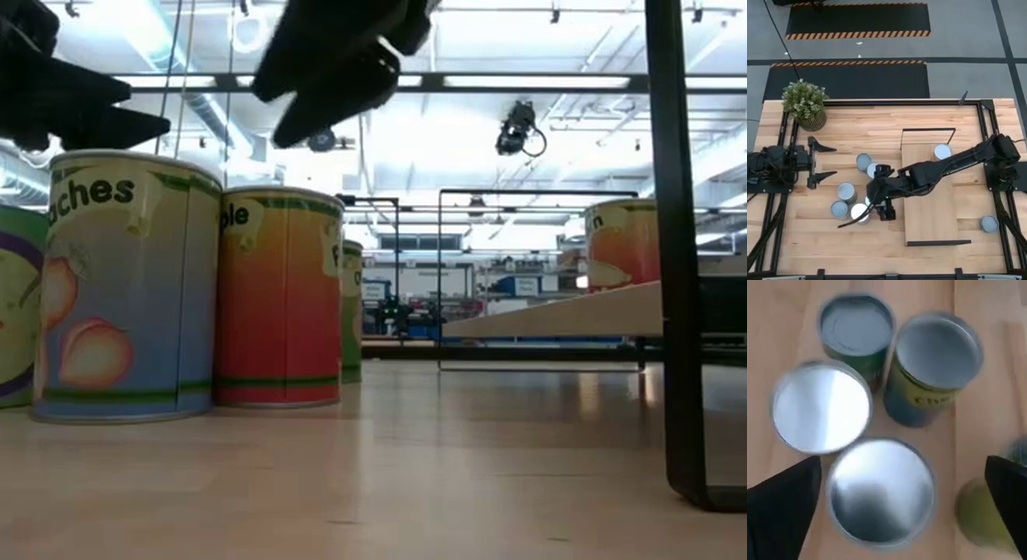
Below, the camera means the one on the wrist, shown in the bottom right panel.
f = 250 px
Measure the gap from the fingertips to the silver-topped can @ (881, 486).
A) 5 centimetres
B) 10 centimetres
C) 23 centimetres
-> A
